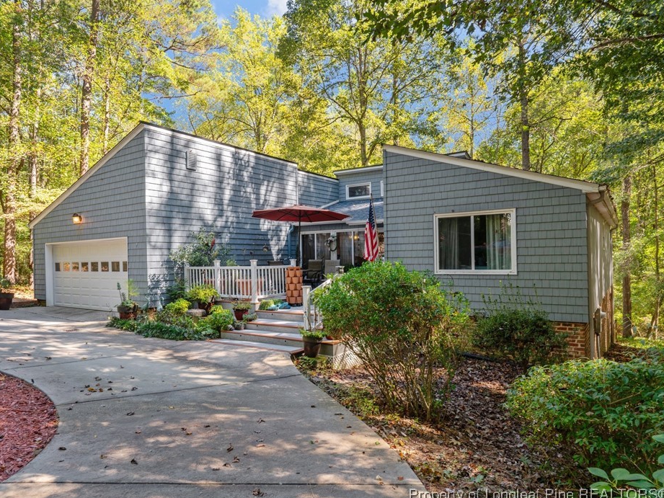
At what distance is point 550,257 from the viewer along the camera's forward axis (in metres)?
7.84

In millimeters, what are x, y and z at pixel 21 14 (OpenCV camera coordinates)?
(-11481, -8701, 14148)

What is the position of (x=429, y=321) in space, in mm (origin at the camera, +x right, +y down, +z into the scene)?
(1057, 795, 4340)

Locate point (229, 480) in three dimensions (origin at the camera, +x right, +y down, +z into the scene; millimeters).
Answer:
(-774, 1744, 2940)

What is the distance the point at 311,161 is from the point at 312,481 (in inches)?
819

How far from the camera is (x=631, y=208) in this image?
816 inches

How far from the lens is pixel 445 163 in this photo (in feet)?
29.2

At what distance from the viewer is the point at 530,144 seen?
19.4 metres

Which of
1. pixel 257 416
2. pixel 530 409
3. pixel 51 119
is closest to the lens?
pixel 530 409

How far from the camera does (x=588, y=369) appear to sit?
3.29m

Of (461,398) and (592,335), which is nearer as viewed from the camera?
(461,398)

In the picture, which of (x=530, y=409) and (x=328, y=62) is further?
(x=328, y=62)

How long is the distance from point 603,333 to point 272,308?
8.88 meters

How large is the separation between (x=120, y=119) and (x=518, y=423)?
19680mm

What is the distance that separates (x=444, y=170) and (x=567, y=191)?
2412 mm

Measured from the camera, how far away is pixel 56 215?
12.9 metres

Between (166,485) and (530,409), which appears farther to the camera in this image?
(530,409)

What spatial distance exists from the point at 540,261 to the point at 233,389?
6.28 m

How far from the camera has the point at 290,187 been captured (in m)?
14.9

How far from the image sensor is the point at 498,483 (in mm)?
3213

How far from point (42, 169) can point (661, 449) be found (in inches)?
896

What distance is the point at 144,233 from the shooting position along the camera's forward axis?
1029cm

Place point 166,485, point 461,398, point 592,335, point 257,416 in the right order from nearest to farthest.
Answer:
point 166,485
point 257,416
point 461,398
point 592,335
